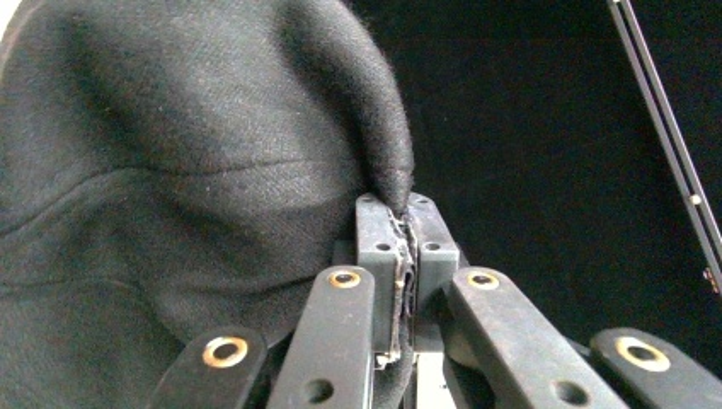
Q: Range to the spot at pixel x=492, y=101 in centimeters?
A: 112.8 cm.
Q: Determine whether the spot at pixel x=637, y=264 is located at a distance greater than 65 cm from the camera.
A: Yes
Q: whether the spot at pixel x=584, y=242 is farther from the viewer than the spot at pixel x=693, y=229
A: Yes
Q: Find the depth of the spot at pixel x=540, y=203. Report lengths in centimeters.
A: The depth is 108.4 cm.
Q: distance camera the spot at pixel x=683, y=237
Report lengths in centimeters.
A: That's 88.0 cm.
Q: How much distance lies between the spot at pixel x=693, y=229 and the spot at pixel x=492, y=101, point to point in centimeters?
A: It's about 59.5 cm.
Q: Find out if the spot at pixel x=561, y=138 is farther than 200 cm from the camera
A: No
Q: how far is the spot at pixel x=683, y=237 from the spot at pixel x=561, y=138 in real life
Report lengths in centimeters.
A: Best guess: 37.0 cm.
